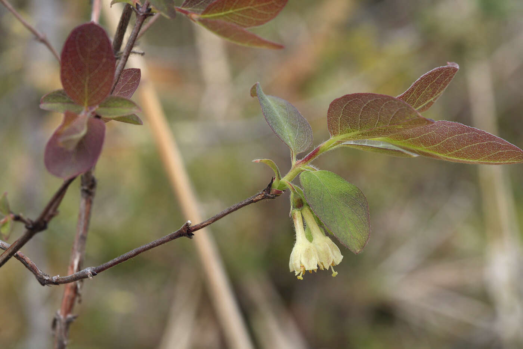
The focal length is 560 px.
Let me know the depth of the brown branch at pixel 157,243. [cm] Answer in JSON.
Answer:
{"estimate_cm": 9.9}
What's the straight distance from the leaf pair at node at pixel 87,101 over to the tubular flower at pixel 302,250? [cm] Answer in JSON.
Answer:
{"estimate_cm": 5.1}
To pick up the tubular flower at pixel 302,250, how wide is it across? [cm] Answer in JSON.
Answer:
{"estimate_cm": 0.5}
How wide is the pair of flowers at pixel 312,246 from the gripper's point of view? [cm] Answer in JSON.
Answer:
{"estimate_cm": 0.9}
